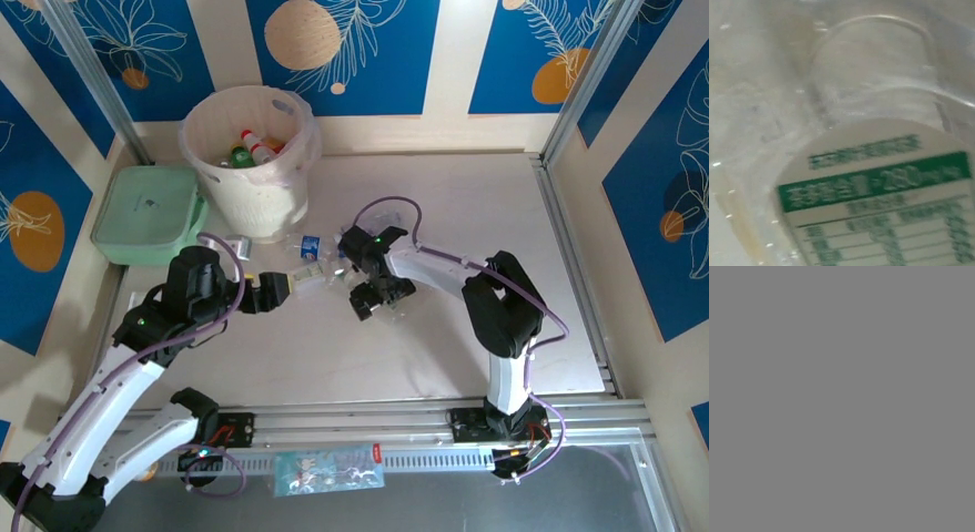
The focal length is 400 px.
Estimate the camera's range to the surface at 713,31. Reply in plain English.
In camera coordinates, the surface at 713,31 has a depth of 10.7 cm.
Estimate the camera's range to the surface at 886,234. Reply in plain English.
In camera coordinates, the surface at 886,234 has a depth of 6.2 cm.
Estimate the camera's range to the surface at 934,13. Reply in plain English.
In camera coordinates, the surface at 934,13 has a depth of 10.1 cm.
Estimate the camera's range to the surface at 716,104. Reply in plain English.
In camera coordinates, the surface at 716,104 has a depth of 11.6 cm.
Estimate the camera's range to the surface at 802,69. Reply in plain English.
In camera coordinates, the surface at 802,69 has a depth of 11.0 cm.
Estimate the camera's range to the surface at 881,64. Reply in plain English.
In camera coordinates, the surface at 881,64 has a depth of 10.9 cm.
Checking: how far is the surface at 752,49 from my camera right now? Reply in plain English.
Along the camera's viewing axis, the surface at 752,49 is 10.8 cm out.
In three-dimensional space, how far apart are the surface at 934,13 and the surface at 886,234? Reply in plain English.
In the real scene, the surface at 934,13 and the surface at 886,234 are separated by 6.3 cm, point to point.
